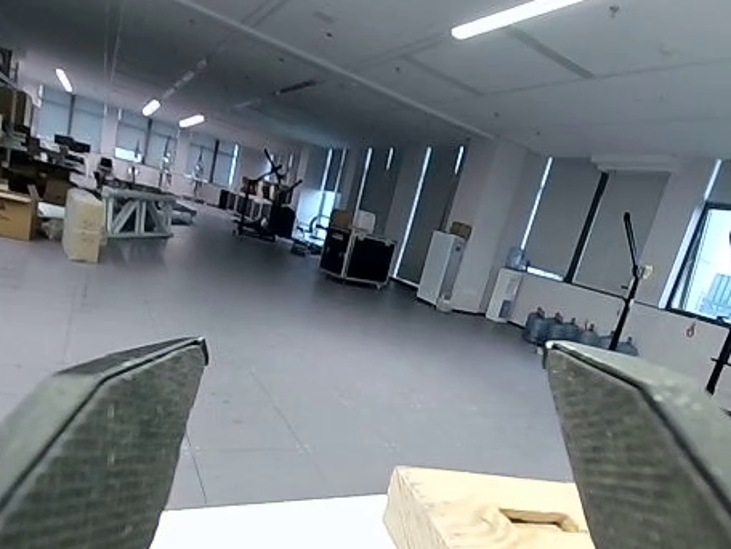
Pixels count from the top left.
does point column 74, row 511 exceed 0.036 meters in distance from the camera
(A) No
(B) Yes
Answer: B
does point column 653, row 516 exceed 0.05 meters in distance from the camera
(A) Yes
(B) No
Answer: A
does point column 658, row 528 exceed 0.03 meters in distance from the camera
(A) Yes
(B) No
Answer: A
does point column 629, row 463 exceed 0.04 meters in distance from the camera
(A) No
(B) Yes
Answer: B
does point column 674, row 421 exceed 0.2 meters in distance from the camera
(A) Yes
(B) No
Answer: B
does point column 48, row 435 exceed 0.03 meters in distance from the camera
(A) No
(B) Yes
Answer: B
